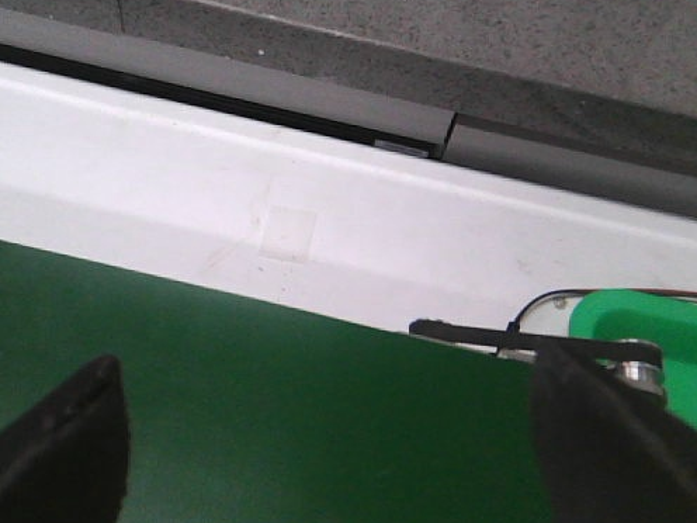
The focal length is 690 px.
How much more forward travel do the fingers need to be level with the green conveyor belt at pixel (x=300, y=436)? Approximately 14.0 cm
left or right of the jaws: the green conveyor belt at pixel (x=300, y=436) Left
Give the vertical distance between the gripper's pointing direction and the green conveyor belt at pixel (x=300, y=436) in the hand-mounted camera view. Down 11.9 cm
